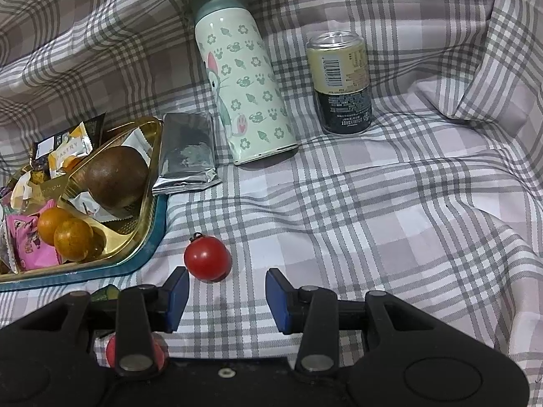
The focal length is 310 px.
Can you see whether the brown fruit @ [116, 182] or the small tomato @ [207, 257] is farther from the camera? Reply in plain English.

As for the brown fruit @ [116, 182] and the small tomato @ [207, 257], the farther away is the brown fruit.

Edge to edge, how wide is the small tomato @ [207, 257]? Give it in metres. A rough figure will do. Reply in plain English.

Edge to edge, the small tomato @ [207, 257] spans 0.04 m.

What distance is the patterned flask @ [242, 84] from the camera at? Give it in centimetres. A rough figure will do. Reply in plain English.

The distance between the lens and the patterned flask @ [242, 84] is 26 cm.

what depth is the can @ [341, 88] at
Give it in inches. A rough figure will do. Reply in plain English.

The depth of the can @ [341, 88] is 10 in.

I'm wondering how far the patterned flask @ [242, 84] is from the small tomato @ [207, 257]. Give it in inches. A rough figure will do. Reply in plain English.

The distance from the small tomato @ [207, 257] to the patterned flask @ [242, 84] is 6 in.

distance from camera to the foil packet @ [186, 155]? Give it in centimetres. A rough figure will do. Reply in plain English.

The distance from the camera to the foil packet @ [186, 155] is 30 cm.

